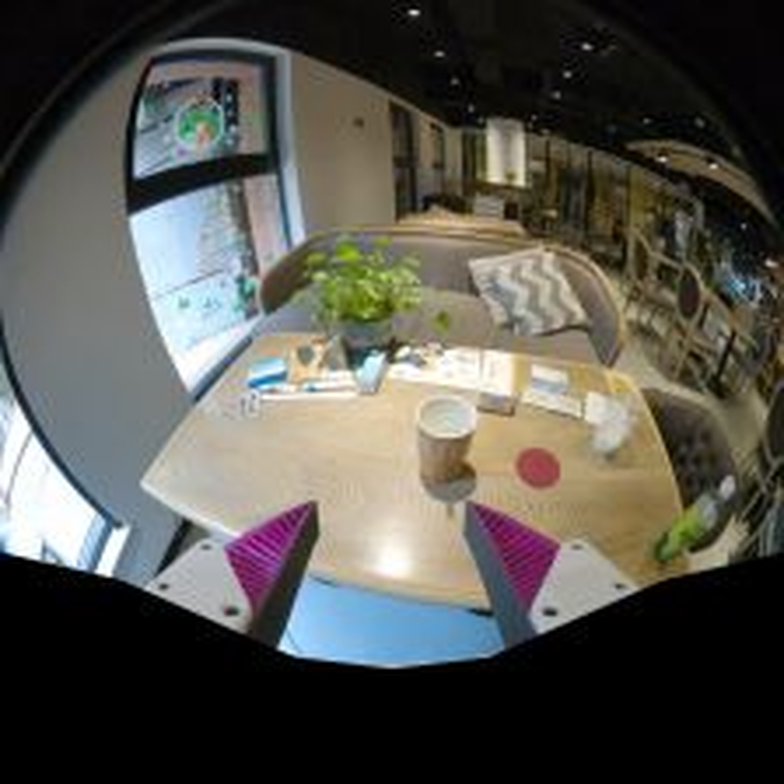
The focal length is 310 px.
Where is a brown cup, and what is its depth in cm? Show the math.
Pixel: (446, 425)
Edges: (446, 397), (446, 481)
Apparent span = 481 − 397 = 84 px
True span ≈ 13.7 cm
Distance = focal length × true span / apparent span = 310 × 13.7 / 84 = 50.6 cm
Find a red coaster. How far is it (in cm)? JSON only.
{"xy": [533, 467], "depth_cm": 50.8}
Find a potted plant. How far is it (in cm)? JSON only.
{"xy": [362, 292], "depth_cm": 66.1}
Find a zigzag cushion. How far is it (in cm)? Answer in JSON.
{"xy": [537, 295], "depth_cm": 124.1}
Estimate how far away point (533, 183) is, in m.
4.412
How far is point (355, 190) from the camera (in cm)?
227.2
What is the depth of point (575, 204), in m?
4.307
